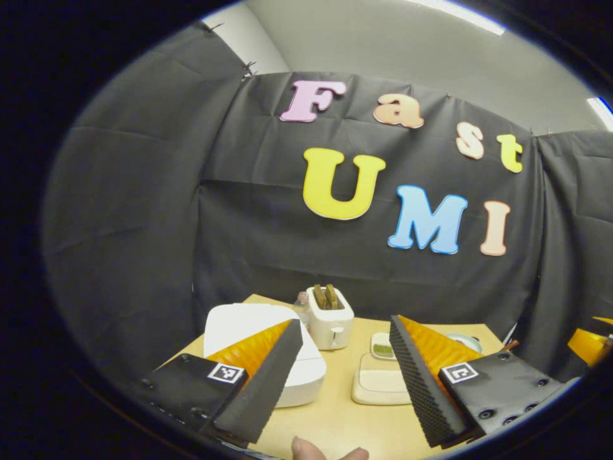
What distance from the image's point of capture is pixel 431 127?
0.739m

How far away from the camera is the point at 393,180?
2.672ft

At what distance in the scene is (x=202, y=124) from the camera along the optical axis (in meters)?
0.841

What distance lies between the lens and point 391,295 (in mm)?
863

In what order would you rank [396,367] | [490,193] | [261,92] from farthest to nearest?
[261,92] > [490,193] > [396,367]

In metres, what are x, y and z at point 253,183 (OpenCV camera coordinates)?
(-0.259, -0.246, 0.929)

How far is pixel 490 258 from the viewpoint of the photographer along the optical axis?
71.6 cm

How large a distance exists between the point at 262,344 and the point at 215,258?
39.64 inches

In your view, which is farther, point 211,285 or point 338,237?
point 211,285

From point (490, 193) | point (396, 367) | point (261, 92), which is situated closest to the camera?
point (396, 367)

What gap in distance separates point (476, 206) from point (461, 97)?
75.1cm

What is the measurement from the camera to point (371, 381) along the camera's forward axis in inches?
16.73

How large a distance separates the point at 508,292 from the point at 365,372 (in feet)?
3.237

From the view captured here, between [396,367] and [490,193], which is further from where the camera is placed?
[490,193]

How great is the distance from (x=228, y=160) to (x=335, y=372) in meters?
1.118

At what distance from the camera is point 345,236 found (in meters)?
0.884

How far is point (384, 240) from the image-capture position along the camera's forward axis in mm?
851

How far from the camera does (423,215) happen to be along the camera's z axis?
801 mm

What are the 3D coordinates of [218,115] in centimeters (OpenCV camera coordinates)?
(-54.0, -72.0, 91.4)

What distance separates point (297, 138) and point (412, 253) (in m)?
0.823

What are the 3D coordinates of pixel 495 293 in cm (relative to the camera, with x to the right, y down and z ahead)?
(100.8, 40.2, 70.4)

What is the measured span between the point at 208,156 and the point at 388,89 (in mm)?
1048
